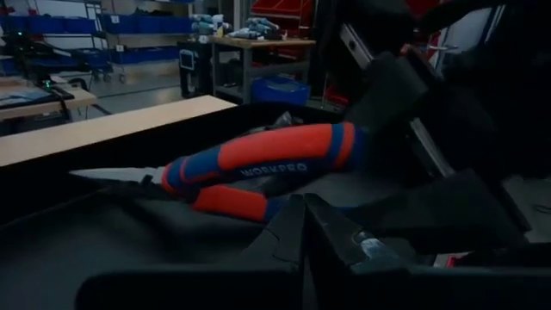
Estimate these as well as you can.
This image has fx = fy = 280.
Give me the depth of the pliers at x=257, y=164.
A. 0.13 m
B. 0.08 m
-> A
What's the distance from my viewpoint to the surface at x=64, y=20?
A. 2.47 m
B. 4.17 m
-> B
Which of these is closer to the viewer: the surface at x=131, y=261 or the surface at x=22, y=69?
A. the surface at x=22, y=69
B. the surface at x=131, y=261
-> B
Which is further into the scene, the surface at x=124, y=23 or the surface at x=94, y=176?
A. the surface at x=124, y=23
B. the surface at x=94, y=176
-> A
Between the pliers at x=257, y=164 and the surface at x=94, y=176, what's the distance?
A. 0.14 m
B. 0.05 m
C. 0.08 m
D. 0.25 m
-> A
